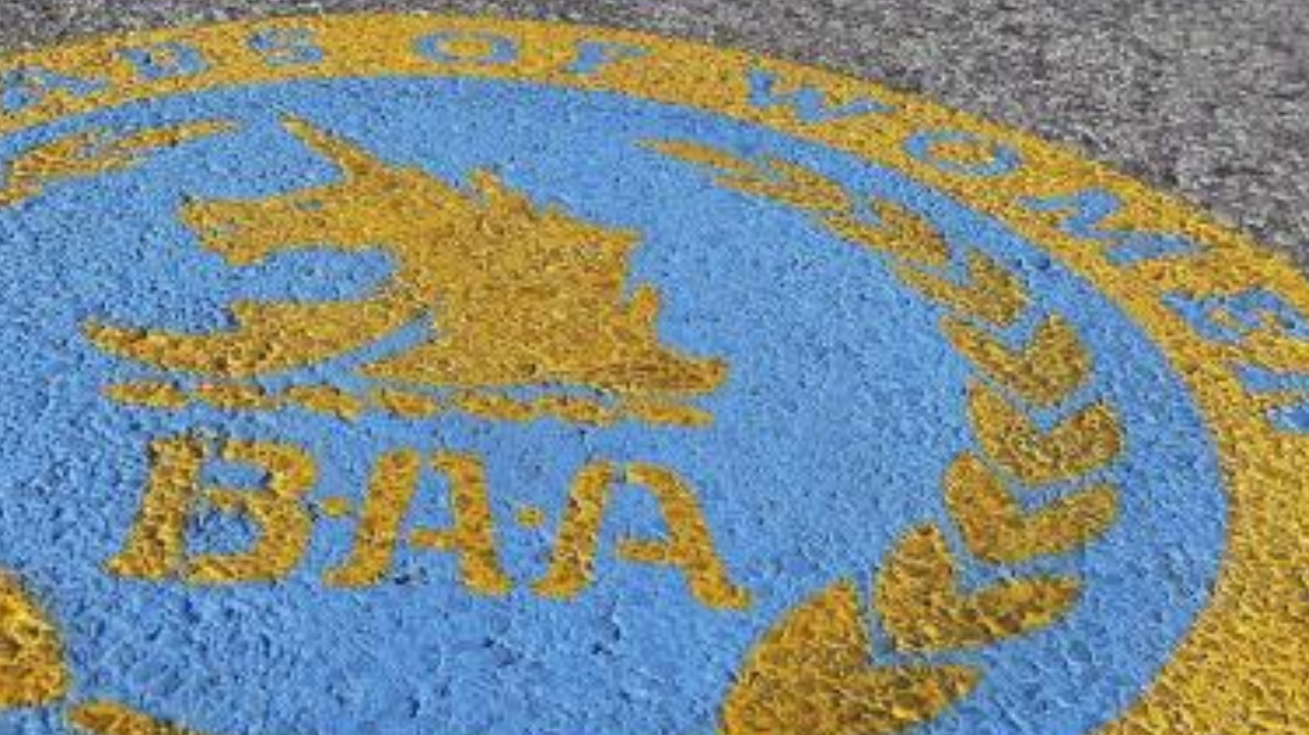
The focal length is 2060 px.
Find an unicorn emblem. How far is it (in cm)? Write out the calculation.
Pixel: (428, 316)
Opposite edges: (92, 323), (722, 365)
Size in the image = √((722 − 92)² + (365 − 323)²) = 631 px
True size ≈ 34.7 cm
Distance from the camera = focal length × true size / size in the image = 2060 × 34.7 / 631 = 113.3 cm
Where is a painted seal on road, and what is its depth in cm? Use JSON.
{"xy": [428, 645], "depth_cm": 90.5}
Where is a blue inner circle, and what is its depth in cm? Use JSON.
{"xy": [432, 610], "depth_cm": 92.4}
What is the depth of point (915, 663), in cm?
90.1
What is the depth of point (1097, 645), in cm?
91.5
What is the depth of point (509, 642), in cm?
90.8
